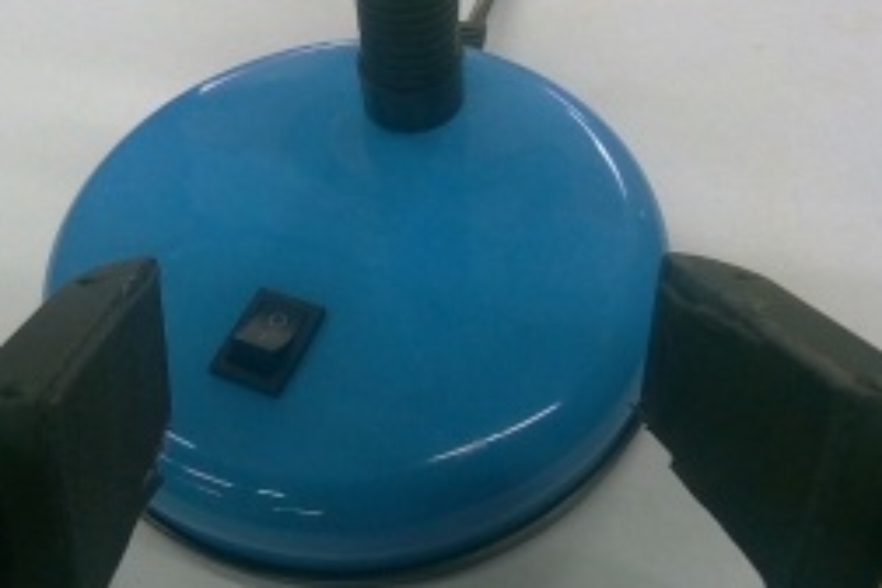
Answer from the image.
For my lab report, what is the width of the black switch at (257, 358) in millimeters? Reply in plain English.
The width across the black switch at (257, 358) works out to 14 mm.
From the image, estimate how long the black switch at (257, 358) really is. Answer in millimeters. Reply in plain English.
The physical length of the black switch at (257, 358) comes to roughly 20 mm.
Depth to the black switch at (257, 358), please. Answer in millimeters. Reply in plain English.
Relative to the camera, the black switch at (257, 358) sits at a depth of 144 mm.
